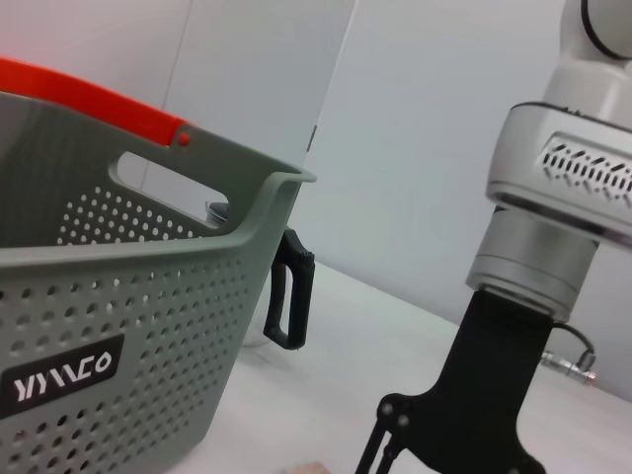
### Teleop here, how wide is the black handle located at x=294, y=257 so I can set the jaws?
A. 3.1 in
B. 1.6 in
B.

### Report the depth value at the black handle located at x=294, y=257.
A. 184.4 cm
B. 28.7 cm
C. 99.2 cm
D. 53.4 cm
D.

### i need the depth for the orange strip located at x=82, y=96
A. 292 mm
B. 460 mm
B.

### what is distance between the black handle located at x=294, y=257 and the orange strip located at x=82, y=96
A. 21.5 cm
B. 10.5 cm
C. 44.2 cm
A.

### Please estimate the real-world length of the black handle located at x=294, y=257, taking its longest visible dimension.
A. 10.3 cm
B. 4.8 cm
A.

